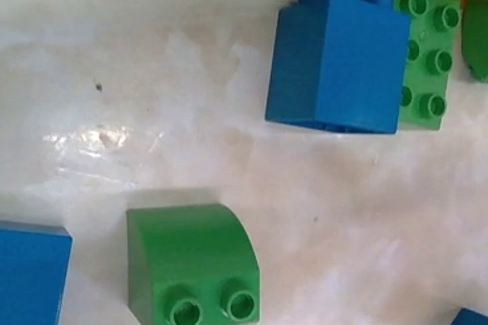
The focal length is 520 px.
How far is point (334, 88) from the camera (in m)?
0.155
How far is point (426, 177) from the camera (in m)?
0.217
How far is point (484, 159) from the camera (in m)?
0.234
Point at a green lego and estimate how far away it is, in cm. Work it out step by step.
Location: (192, 268)
Edges: (128, 275), (258, 266)
Size in pixels = √((258 − 128)² + (275 − 266)²) = 130 px
Actual size ≈ 3.9 cm
Depth = focal length × actual size / size in pixels = 520 × 3.9 / 130 = 15.6 cm
